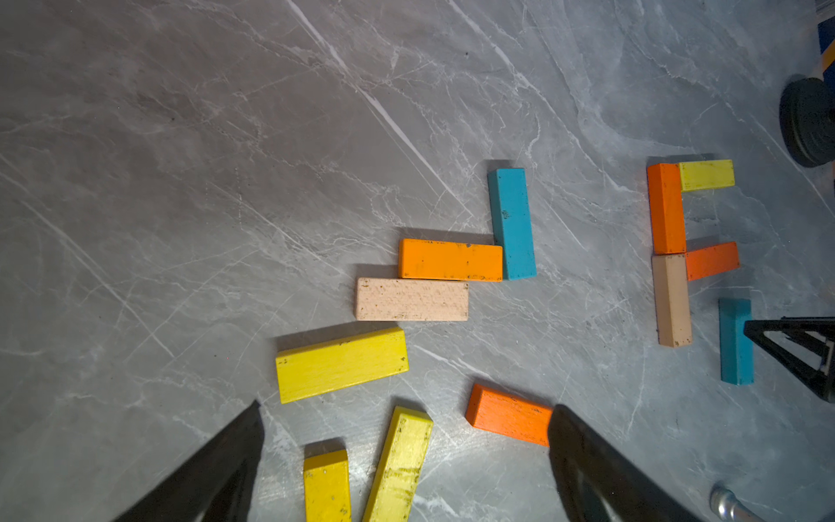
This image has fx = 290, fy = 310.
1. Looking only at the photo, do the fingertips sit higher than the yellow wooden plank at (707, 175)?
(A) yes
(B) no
(B) no
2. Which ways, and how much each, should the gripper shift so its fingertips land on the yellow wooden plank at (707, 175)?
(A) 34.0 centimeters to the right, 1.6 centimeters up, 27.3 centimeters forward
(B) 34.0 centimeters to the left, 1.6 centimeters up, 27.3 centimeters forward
(A) 34.0 centimeters to the right, 1.6 centimeters up, 27.3 centimeters forward
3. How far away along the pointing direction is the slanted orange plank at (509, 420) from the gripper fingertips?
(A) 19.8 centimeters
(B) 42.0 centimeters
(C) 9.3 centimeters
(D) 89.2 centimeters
(C) 9.3 centimeters
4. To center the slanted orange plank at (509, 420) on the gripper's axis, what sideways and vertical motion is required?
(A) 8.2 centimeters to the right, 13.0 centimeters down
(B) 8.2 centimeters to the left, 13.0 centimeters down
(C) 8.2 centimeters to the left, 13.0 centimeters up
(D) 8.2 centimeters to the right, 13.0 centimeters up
(A) 8.2 centimeters to the right, 13.0 centimeters down
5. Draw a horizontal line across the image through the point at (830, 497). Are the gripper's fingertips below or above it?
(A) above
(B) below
(A) above
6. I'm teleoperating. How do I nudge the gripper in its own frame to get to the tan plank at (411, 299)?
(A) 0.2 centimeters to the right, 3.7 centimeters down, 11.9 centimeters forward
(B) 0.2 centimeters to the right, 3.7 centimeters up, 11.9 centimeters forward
(A) 0.2 centimeters to the right, 3.7 centimeters down, 11.9 centimeters forward
